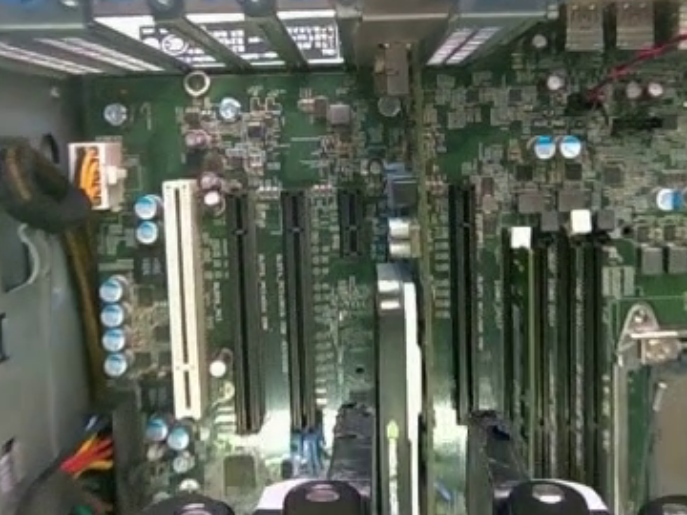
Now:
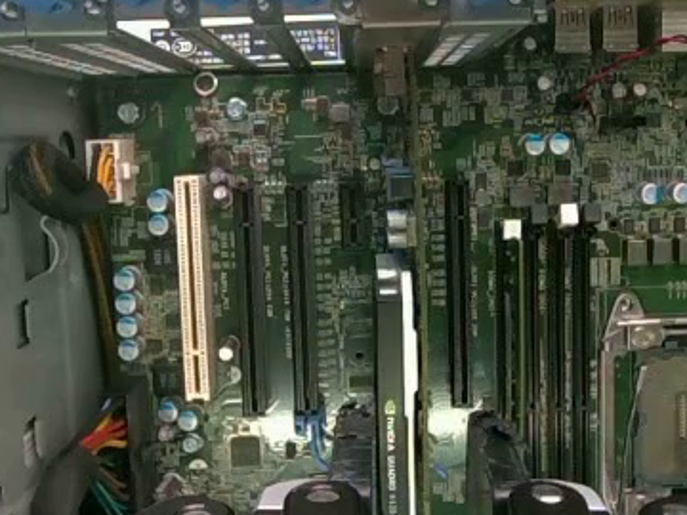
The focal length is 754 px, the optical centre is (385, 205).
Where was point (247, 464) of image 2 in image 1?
[241, 484]
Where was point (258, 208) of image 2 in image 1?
[252, 215]
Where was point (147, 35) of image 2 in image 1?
[136, 32]
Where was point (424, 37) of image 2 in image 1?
[429, 32]
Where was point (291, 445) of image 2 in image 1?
[287, 464]
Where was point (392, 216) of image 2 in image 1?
[394, 224]
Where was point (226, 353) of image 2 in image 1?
[218, 368]
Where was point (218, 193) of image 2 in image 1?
[210, 199]
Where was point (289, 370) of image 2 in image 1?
[285, 386]
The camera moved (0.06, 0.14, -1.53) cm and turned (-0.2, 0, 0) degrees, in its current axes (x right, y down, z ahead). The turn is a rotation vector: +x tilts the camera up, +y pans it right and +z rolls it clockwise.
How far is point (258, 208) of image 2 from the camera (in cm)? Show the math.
Match in image 1: (252, 215)
Lens distortion: small
Without the rotation = (252, 215) rotated by (0.2, 0, 0) degrees = (252, 212)
Shift in x = 252 - 258 = -6 px, too small to triangulate
Depth ≈ 29.1 cm
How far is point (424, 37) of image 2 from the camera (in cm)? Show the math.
Match in image 1: (429, 32)
Lens distortion: small
Without the rotation = (429, 32) rotated by (0.2, 0, 0) degrees = (429, 29)
Shift in y = 29 - 37 = -8 px, too small to triangulate
Depth ≈ 20.5 cm
